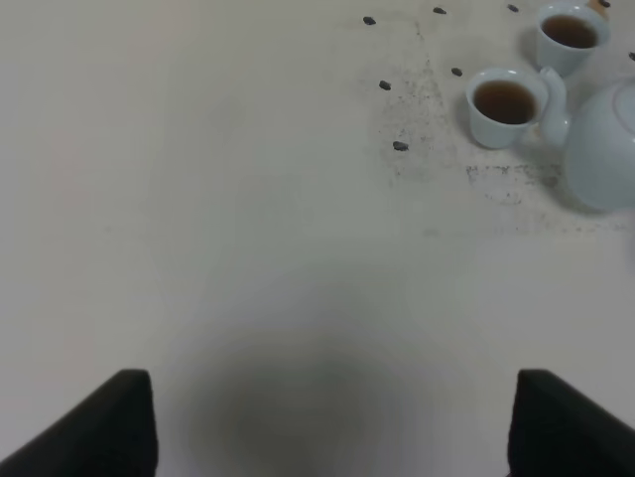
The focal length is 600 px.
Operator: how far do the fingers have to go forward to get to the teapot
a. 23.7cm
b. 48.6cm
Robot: a
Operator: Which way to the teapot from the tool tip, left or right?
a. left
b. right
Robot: b
